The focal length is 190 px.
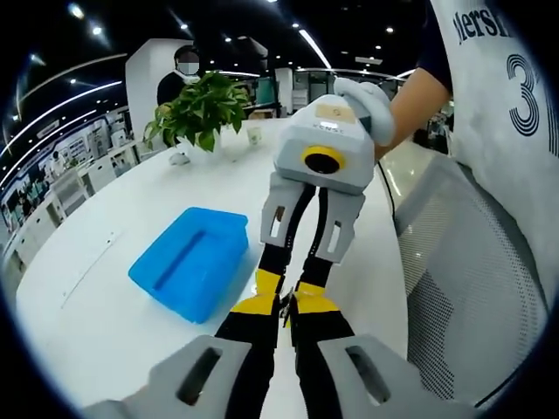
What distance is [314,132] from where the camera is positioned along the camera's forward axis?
9.6 cm

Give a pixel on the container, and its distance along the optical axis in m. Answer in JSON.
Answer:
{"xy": [188, 262], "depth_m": 0.259}

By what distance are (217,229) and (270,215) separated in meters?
0.179

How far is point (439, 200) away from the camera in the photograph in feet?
0.731

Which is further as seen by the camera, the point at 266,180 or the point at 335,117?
the point at 266,180

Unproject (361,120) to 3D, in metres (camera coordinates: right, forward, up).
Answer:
(0.051, 0.101, 0.058)

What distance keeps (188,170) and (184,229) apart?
1.349ft

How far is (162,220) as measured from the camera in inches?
14.22

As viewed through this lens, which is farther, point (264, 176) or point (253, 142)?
point (253, 142)

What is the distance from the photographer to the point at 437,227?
0.215m

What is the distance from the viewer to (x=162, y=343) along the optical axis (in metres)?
0.146

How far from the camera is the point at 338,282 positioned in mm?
225

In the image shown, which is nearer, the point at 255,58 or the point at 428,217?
the point at 428,217

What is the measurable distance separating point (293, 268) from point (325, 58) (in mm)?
6154

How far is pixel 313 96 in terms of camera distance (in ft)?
17.137

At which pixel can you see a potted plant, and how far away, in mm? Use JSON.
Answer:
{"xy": [204, 110], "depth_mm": 474}

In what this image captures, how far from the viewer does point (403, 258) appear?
277 mm

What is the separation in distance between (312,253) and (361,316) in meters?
0.121

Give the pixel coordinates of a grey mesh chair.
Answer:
(472,262)

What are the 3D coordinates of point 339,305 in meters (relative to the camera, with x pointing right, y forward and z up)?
(0.070, 0.197, -0.117)
